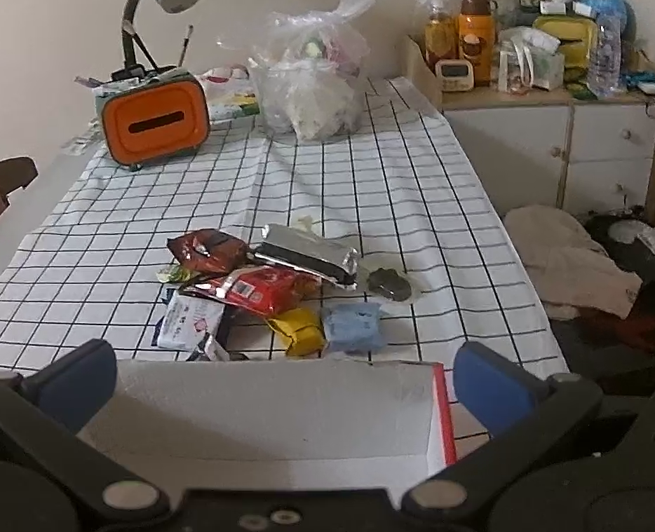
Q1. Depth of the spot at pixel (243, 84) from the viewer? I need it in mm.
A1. Estimated at 1122 mm.

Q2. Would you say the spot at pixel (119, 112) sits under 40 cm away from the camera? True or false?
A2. false

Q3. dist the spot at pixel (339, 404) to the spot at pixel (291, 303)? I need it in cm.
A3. Roughly 18.7 cm in a straight line.

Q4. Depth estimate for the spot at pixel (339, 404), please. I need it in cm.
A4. Somewhere near 35.8 cm.

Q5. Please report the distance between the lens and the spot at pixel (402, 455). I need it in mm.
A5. Maybe 385 mm.

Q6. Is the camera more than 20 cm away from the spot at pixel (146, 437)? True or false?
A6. true

